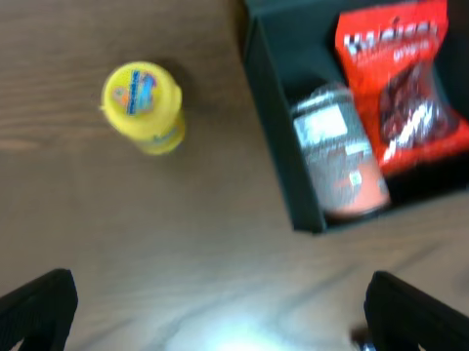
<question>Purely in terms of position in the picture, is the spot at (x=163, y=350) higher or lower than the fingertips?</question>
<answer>Lower.</answer>
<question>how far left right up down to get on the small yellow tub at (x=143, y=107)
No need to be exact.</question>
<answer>Left by 0.05m, up by 0.02m.</answer>
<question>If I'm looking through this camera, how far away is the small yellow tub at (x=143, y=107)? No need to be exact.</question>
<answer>Approximately 0.23m.</answer>
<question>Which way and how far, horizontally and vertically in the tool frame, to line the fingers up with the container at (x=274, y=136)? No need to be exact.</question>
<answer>Right by 0.05m, down by 0.03m.</answer>
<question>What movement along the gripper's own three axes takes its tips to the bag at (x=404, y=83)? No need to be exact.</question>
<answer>Right by 0.17m, up by 0.02m, forward by 0.22m.</answer>
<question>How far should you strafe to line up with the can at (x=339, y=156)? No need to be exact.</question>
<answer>Right by 0.10m.</answer>
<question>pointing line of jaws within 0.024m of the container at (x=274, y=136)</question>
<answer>No.</answer>
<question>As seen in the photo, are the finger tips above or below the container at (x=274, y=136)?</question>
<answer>Below.</answer>
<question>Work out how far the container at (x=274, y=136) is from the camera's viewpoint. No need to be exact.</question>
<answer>Approximately 0.30m.</answer>
